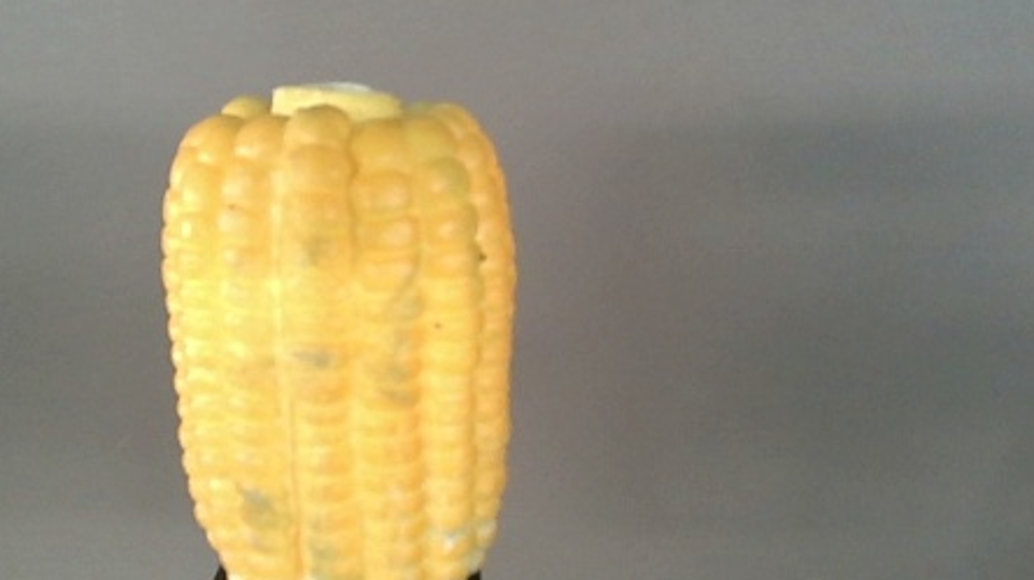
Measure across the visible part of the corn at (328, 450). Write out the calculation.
True span ≈ 4.4 cm
Edge pixels: (182, 450), (504, 450)
Span in the image = 504 − 182 = 322 px
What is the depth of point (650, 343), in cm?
36.3
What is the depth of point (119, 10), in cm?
33.9
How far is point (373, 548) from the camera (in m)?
0.120
